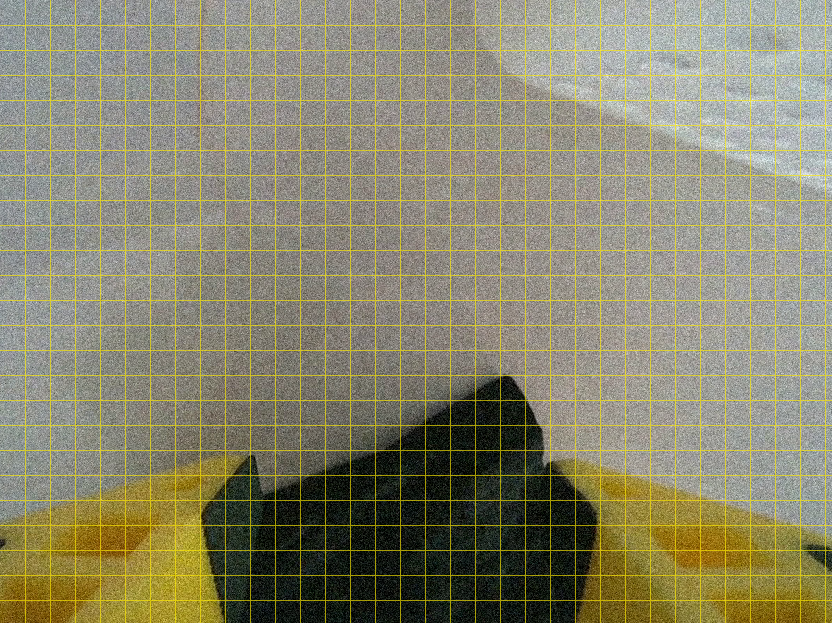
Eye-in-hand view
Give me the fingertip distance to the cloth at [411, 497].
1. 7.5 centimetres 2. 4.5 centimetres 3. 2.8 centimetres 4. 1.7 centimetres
4. 1.7 centimetres

